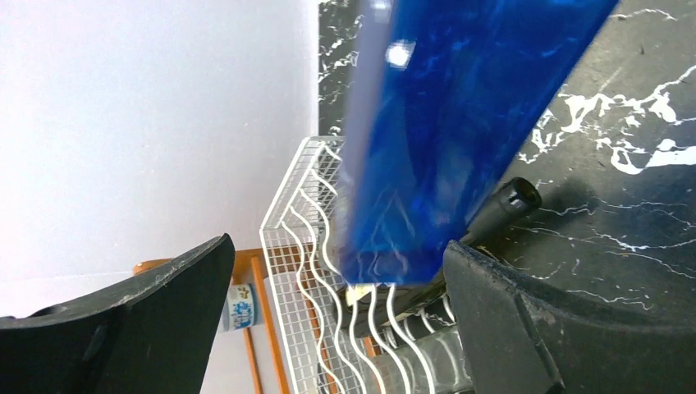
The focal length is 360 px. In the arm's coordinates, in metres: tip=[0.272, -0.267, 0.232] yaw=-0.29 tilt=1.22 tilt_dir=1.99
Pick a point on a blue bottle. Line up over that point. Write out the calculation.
Blue bottle: pixel (467, 61)
Spot straight below the gripper: (395, 235)
Error right in the image ≈ 0.060 m
Error up in the image ≈ 0.060 m
Image right, in the arm's axes = (cos(yaw), sin(yaw)) = (cos(-0.29), sin(-0.29)) = (0.958, -0.286)
Image up, in the arm's axes = (-sin(yaw), cos(yaw)) = (0.286, 0.958)
Move = error right · image right + error up · image up = 0.060 · (0.958, -0.286) + 0.060 · (0.286, 0.958) = (0.075, 0.040) m
Goal = tip + move = (0.272, -0.267) + (0.075, 0.040) = (0.347, -0.227) m
Distance to move = √(0.075² + 0.040²) = 0.085 m
Lined up before the move (within 0.02 m)? 0.085 ≥ 0.02, so no
